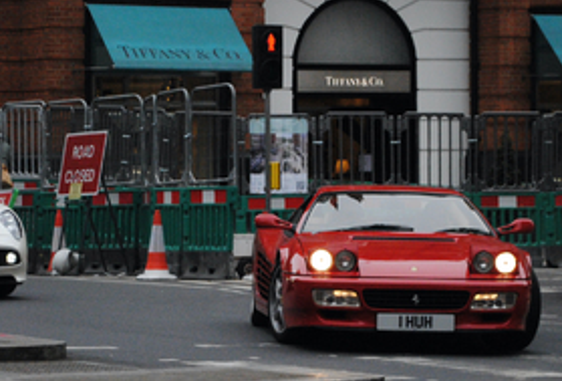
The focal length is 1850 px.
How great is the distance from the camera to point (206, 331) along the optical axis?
15.0 metres

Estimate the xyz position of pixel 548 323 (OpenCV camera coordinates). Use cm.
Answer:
(237, 118, 1647)

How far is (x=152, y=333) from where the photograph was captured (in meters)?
14.7

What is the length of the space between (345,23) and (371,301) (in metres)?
18.7

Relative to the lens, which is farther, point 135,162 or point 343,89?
point 343,89

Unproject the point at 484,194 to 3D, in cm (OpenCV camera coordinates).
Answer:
(269, 6, 2469)

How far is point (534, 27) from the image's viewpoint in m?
31.9

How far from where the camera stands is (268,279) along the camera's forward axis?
14.6 metres

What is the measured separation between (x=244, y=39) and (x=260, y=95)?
37.5 inches

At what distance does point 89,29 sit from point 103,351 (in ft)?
54.3

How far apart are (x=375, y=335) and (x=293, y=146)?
8933mm

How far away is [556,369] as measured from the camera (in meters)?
12.5

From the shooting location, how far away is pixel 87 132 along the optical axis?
2339 cm

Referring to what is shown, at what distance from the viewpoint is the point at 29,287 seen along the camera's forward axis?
20.3 m

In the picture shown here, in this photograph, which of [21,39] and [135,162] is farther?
[21,39]

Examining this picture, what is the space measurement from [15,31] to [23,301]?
11971 mm

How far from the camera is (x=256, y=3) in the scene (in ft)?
99.2

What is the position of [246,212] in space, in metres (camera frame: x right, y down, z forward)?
(-0.42, 0.27, 22.63)

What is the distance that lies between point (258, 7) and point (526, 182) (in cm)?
696

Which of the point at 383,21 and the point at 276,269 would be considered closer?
the point at 276,269

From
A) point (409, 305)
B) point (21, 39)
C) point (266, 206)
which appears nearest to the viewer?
point (409, 305)

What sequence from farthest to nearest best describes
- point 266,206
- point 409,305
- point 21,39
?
point 21,39 > point 266,206 > point 409,305

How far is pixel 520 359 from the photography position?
13.3 meters
